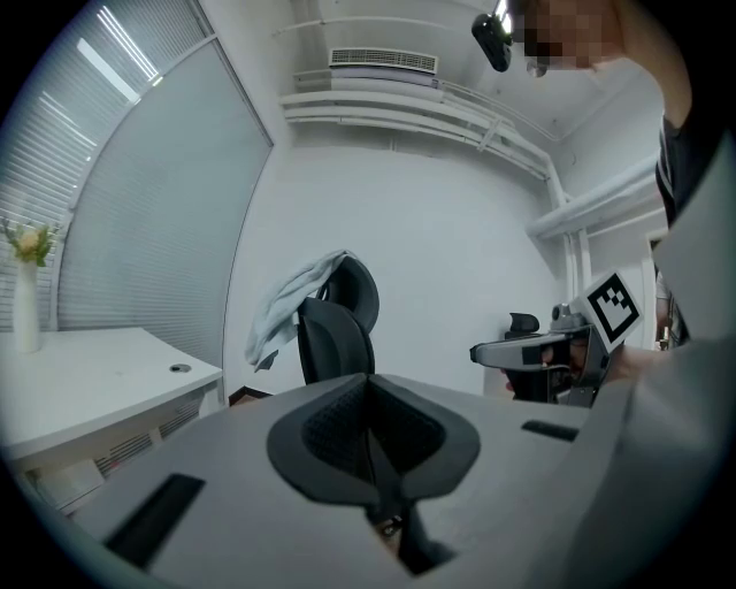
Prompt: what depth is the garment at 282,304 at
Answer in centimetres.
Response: 32.2

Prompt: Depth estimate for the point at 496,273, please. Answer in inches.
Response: 58.1

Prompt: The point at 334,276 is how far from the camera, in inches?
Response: 15.9

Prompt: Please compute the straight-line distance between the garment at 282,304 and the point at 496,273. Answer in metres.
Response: 1.838

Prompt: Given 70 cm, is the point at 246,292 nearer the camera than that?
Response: No

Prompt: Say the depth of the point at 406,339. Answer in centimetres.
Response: 139.1

